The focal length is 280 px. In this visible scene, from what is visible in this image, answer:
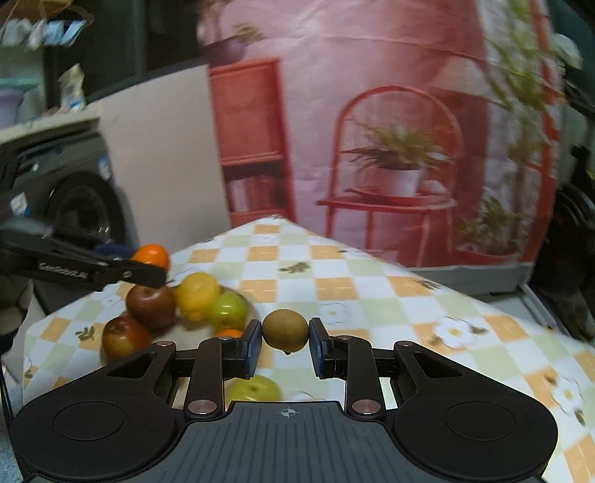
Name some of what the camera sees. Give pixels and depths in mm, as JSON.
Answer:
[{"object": "lemon", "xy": [197, 296], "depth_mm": 305}, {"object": "small brown kiwi-like fruit", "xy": [286, 333], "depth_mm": 133}, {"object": "mandarin", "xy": [150, 256], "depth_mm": 216}, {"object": "green apple", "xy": [228, 311], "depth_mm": 288}]

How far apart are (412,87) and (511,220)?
604mm

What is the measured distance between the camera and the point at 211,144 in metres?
1.048

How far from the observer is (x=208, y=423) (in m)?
0.048

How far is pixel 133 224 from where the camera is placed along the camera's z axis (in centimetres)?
120.0

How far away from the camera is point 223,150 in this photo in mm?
762

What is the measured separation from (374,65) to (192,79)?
0.712 meters

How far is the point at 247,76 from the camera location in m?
0.665

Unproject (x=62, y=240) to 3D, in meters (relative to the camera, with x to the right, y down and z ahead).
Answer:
(-0.205, -0.005, 0.180)

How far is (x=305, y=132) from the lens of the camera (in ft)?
2.426

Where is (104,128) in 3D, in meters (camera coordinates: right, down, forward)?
(-0.889, -0.551, 0.993)

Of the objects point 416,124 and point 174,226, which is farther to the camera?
point 174,226

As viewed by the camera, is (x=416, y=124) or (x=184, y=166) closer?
(x=416, y=124)

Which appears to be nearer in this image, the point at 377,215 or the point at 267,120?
the point at 267,120

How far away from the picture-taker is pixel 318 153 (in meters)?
0.767

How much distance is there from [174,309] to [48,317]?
11.46 inches

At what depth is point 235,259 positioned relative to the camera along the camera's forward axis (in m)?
0.474

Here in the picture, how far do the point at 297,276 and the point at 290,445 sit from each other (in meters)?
0.375
